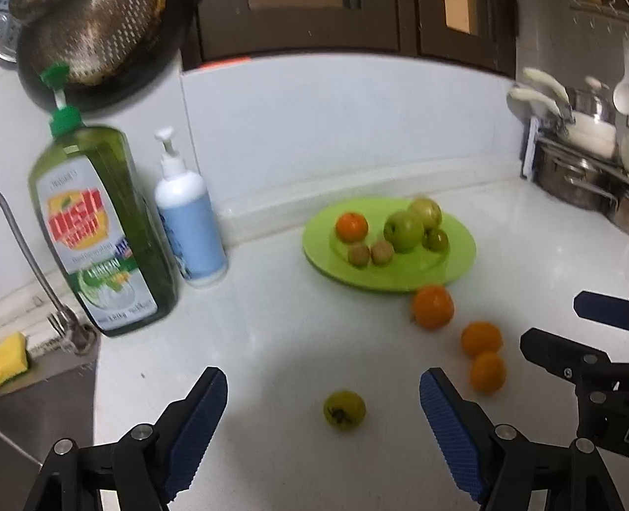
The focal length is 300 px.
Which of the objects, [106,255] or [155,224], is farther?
[155,224]

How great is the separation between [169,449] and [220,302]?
27.2cm

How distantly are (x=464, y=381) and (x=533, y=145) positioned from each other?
25.55 inches

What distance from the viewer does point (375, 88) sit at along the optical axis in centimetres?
40.5

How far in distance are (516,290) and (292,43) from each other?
18.20 inches

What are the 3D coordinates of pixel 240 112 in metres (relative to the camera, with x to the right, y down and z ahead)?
(-0.094, -0.186, 0.353)

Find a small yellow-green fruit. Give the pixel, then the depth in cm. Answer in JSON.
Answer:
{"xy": [344, 410], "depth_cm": 18.3}

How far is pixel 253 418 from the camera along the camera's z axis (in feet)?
0.676

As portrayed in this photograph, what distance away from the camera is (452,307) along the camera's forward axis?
255 millimetres

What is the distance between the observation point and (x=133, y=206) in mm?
249

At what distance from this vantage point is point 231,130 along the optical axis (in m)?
0.361

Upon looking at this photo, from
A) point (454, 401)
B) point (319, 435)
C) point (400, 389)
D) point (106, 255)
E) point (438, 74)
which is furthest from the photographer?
point (438, 74)

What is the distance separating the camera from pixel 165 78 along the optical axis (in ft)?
0.945

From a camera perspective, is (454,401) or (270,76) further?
(270,76)

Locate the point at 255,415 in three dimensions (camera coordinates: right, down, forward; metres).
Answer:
(-0.047, 0.122, 0.208)

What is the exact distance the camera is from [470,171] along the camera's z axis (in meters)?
0.548

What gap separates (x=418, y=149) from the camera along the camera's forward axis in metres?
0.494

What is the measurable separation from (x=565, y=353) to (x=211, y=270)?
0.339 meters
